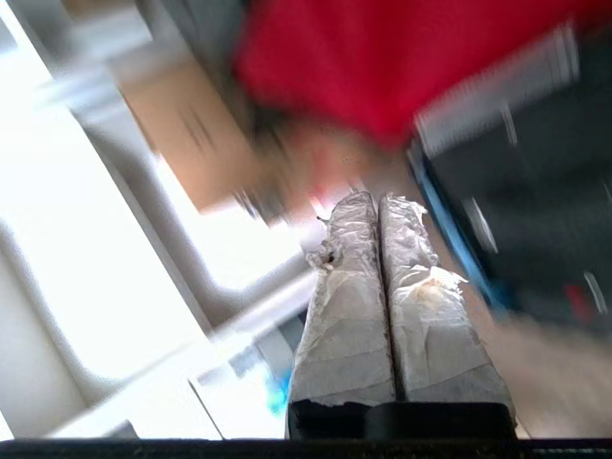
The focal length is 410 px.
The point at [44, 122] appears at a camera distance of 92.2 cm.
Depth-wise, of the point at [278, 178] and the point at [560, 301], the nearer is the point at [560, 301].
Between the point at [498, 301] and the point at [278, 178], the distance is 33.8 cm.
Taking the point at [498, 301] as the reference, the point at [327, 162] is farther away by 20.2 cm.
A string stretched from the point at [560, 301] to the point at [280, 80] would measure 32.1 cm.
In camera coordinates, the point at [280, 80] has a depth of 39.1 cm.
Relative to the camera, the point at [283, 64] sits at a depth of 36.7 cm.
